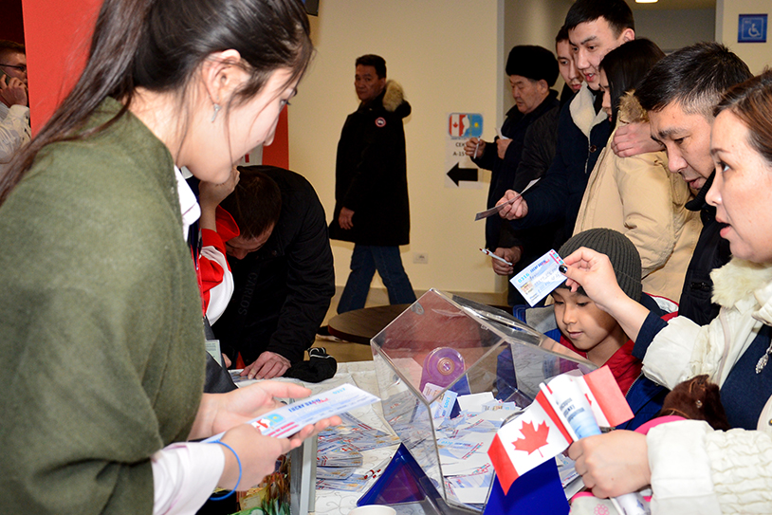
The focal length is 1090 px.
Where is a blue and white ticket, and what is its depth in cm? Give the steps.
Location: (308, 412)
Endpoints: (206, 440), (376, 396)
Size in the image = sqrt((376 - 206)**2 + (440 - 396)**2) = 176 px
True size ~ 29.9 cm
Distance = focal length * true size / size in the image = 1090 * 29.9 / 176 = 185.2 cm
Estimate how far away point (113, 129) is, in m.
1.593
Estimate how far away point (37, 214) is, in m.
1.498
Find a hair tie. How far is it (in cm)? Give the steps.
Location: (238, 471)
Endpoints: (226, 498), (230, 446)
Size in the image = sqrt((230 - 226)**2 + (498 - 446)**2) = 52 px
True size ~ 8.1 cm
Distance = focal length * true size / size in the image = 1090 * 8.1 / 52 = 169.8 cm
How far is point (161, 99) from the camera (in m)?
1.663
